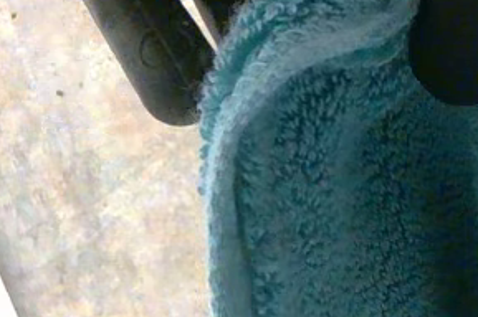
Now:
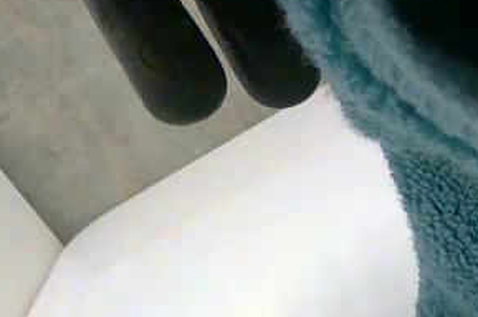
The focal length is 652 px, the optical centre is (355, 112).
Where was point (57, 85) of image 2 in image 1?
out of view
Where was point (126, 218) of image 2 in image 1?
out of view
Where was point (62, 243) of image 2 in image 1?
out of view
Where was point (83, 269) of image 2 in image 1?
out of view
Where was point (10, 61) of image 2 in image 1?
out of view
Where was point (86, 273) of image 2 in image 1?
out of view
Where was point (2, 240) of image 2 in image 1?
out of view
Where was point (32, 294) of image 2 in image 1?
out of view
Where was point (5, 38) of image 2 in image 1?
out of view
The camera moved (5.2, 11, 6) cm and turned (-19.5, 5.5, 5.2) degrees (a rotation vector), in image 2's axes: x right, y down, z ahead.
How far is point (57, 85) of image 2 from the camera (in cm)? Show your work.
Match in image 1: out of view, so can't triangulate
Depth ≈ 63.4 cm
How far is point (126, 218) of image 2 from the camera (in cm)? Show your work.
Match in image 1: out of view, so can't triangulate
Depth ≈ 63.0 cm
